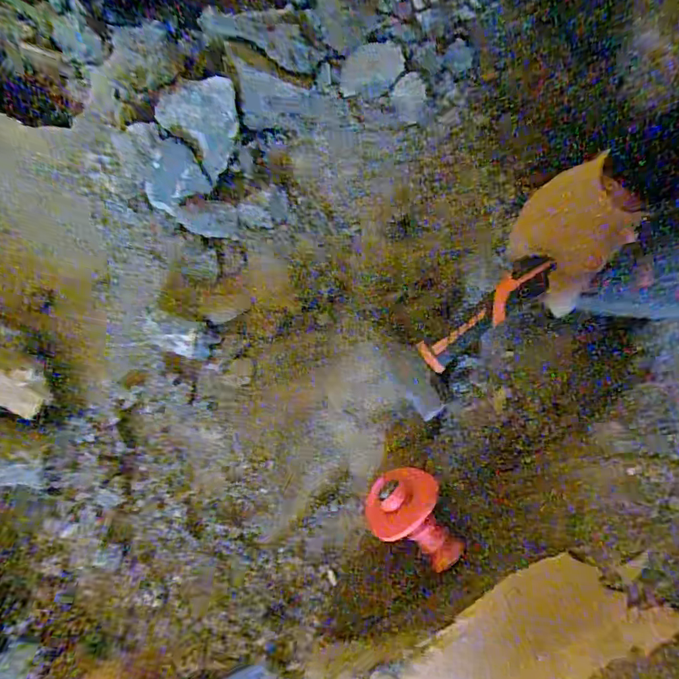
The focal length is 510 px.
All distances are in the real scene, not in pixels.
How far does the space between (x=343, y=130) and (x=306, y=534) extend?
467 millimetres

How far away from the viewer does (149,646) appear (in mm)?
488

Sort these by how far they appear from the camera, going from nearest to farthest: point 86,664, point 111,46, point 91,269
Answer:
point 86,664 → point 91,269 → point 111,46

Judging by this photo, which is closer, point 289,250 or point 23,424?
point 23,424

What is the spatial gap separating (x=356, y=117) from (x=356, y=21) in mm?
123

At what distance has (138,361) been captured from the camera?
560mm

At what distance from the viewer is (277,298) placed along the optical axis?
0.573 m

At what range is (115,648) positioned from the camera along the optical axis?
0.486m

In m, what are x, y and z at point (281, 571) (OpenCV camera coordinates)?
(-0.058, 0.231, 0.506)

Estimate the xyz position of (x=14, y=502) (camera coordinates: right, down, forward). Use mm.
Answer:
(-333, 167, 521)

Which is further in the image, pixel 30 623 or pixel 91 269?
pixel 91 269

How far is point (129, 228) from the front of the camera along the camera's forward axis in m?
0.595

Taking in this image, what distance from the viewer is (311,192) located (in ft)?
1.970

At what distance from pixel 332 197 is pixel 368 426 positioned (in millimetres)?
271

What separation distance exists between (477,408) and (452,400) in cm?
2.7

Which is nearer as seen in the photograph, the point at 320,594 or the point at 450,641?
the point at 450,641

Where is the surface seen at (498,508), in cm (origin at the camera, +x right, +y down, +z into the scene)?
(15.3, 16.3, 49.0)

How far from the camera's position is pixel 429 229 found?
59.5 cm

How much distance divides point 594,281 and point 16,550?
24.83 inches

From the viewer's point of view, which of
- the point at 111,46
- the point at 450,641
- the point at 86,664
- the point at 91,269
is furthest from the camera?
the point at 111,46

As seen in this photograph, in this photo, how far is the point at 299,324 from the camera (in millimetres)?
567

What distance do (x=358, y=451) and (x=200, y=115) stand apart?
40.1cm

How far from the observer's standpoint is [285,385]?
55.6 cm
